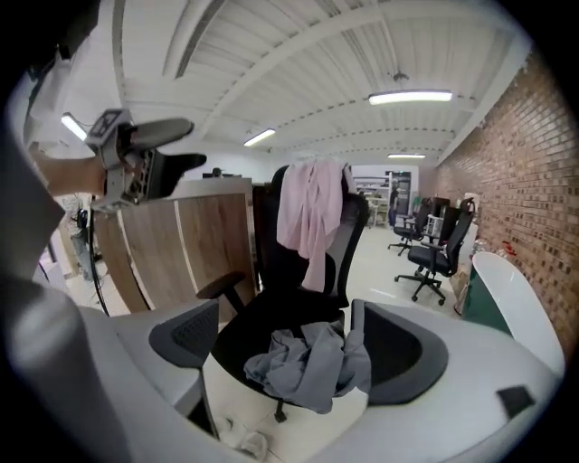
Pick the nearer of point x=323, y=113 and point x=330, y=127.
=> Point x=323, y=113.
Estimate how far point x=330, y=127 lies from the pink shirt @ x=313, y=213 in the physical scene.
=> 391 centimetres.
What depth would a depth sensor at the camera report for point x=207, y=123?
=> 232 centimetres.
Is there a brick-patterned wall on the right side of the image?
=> Yes, there is.
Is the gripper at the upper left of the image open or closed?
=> It appears to be open.
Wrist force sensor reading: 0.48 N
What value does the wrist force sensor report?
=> 0.48 N
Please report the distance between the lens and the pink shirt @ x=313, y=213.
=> 52 centimetres.
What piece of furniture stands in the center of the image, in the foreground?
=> A black office chair.
